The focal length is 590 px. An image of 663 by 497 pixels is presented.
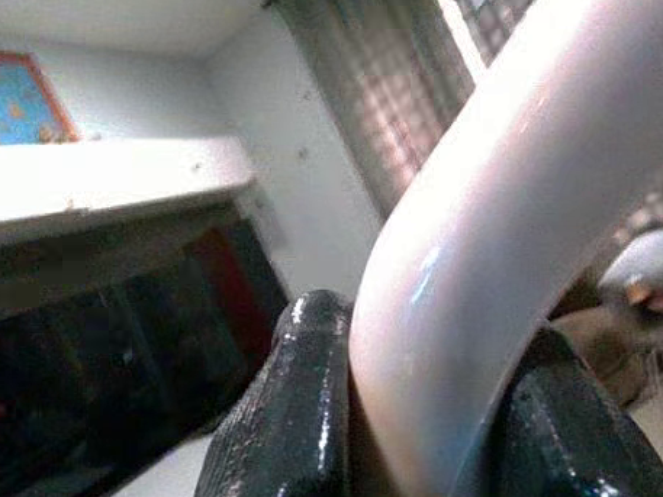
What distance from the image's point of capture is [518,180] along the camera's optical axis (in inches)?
2.47

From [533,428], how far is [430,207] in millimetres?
27

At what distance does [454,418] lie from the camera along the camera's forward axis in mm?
65

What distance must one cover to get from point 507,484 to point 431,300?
2.2 cm

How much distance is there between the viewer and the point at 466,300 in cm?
6.4

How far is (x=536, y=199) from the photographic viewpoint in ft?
0.203

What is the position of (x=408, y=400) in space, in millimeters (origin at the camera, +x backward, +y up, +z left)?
(-67, -18, -9)

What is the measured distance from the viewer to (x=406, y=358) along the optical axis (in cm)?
6.7

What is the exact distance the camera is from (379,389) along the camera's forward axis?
68mm

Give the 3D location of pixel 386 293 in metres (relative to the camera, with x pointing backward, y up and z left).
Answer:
(-0.070, -0.005, -0.007)

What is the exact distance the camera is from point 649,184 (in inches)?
2.50

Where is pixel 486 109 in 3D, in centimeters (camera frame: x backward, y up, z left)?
(-6.8, 1.6, -1.8)

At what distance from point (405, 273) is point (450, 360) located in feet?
0.037

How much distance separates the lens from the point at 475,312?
64 millimetres

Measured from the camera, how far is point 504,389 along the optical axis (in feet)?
0.209
